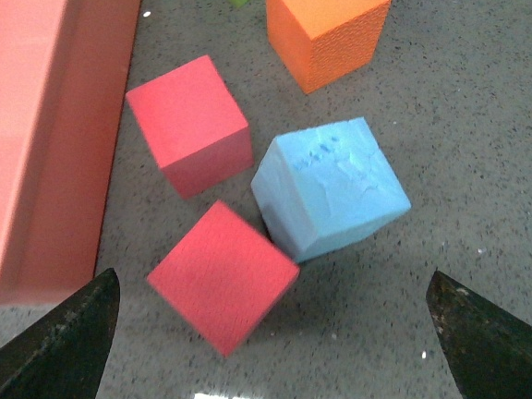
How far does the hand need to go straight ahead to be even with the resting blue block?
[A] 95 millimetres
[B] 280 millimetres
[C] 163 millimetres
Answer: [A]
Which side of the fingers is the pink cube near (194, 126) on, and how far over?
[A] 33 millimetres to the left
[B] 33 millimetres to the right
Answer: [A]
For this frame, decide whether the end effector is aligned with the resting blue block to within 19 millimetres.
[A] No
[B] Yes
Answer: [A]
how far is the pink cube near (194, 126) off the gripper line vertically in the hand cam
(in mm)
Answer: 7 millimetres up
